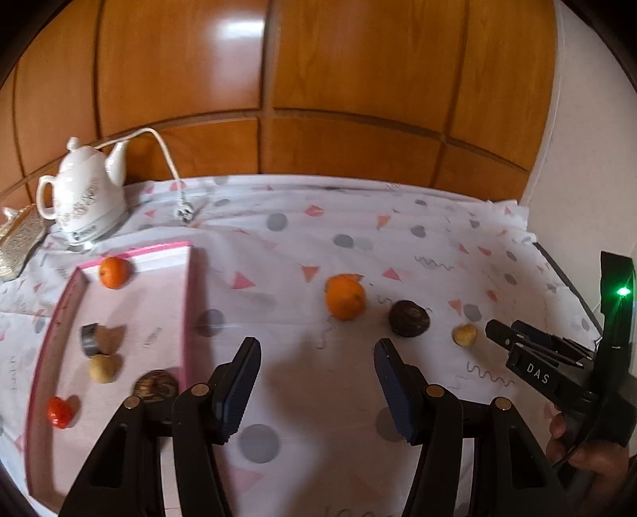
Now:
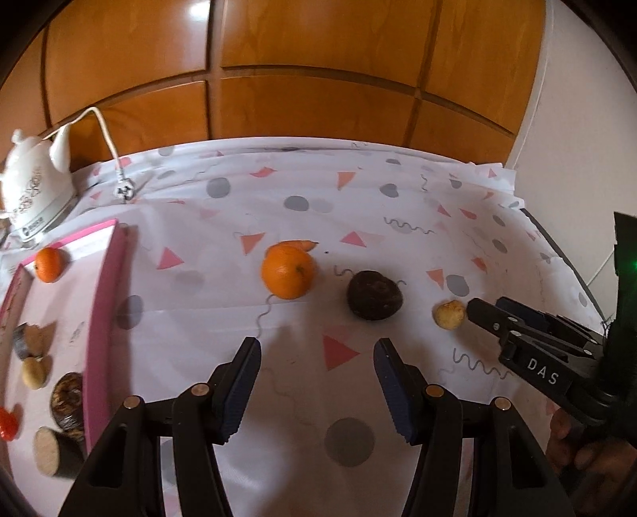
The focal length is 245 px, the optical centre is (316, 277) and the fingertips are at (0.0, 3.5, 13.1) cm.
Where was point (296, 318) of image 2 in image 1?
[352, 335]
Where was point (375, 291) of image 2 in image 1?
[411, 315]
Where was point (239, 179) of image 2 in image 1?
[294, 216]
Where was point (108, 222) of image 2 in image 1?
[181, 242]
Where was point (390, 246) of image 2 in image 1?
[419, 280]
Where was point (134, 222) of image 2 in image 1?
[201, 245]
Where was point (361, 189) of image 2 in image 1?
[396, 231]
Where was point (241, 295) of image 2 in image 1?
[308, 315]
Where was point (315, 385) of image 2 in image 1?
[366, 387]
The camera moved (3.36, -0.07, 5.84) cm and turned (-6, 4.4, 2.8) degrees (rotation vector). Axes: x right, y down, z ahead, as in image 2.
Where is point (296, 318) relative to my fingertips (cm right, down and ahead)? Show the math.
Match in image 1: (352, 335)
Lens distortion: small
Without the rotation = (352, 335) rotated by (6, -4.4, -2.8) degrees = (335, 307)
Shift in x = 335 - 296 = 39 px
Pixels from centre = 335 - 316 = 19 px
Depth = (focal length * move right - pixels from centre * move ahead) / shift = (245 * 3.36 - 19 * 5.84) / 39 = (823.2 - 110.96) / 39 = 712.24 / 39 = 18.3 cm
Right of the camera = (x - centre x) * depth / focal length = (296 - 316) * 18.3 / 245 = -1.5 cm
Down from the camera = (y - centre y) * depth / focal length = (318 - 277) * 18.3 / 245 = 3.1 cm
From the fingertips = (right, down, depth) - fingertips = (-1.5, 3.1, 18.3) - (0.0, 3.5, 13.1) = (-1.5, -0.4, 5.2) cm
Between the fingers? no
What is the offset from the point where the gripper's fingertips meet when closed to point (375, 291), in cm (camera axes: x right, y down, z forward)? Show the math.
Match in image 1: (411, 315)
Lens distortion: too large to triangulate
Depth ~ 18.1 cm
Right of the camera ~ 4.5 cm
Down from the camera ~ 1.1 cm
From the fingertips = (right, down, depth) - fingertips = (4.5, 1.1, 18.1) - (0.0, 3.5, 13.1) = (4.5, -2.4, 5.0) cm
Between the fingers? no
